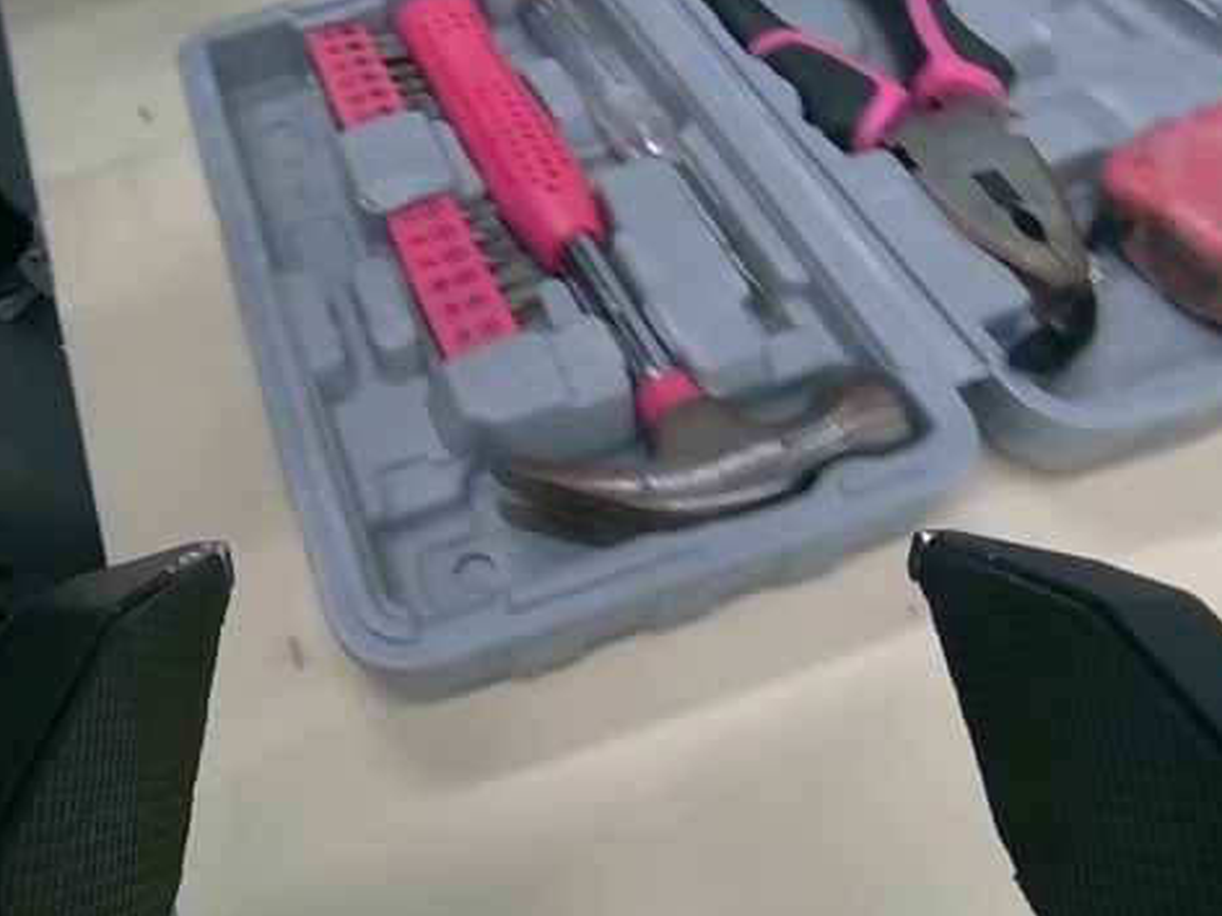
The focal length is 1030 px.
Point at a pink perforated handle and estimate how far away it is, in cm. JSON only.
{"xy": [517, 151], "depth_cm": 24.1}
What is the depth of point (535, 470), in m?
0.195
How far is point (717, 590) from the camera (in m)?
0.183
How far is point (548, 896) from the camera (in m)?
0.161
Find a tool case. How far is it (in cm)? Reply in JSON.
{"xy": [1129, 22], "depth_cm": 26.0}
